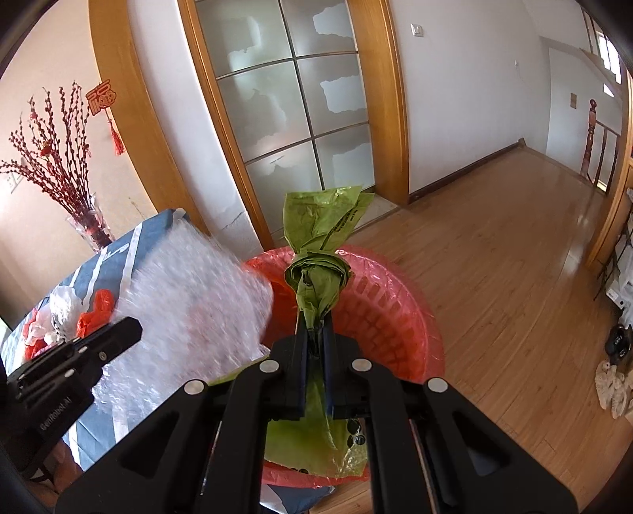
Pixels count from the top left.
the camera and the knotted green plastic bag seen at (320, 253) more than 4 in apart? (yes/no)

Yes.

Work out how far the wooden floor seen at (514, 276) is from the camera's viewpoint. [inches] A rough figure will do.

40 in.

What is the direct line distance between point (317, 235) and the knotted green plastic bag seen at (320, 253) in inches? A rough figure will do.

1 in.

Along the optical axis, what's the offset from point (317, 235) to point (444, 74) in inches? A rough figure will do.

38 in.

